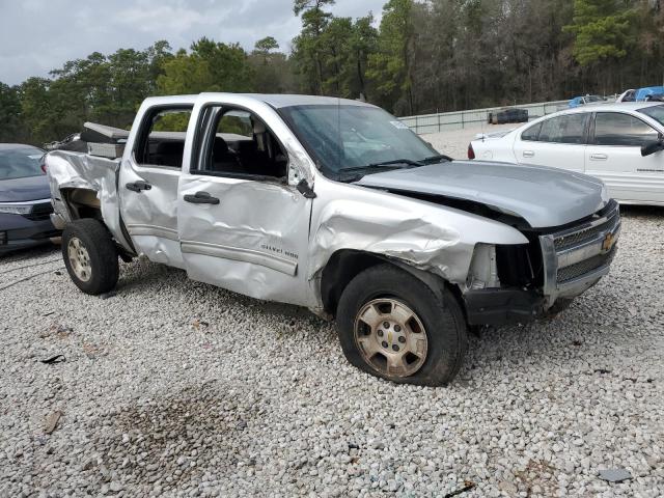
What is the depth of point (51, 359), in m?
4.22
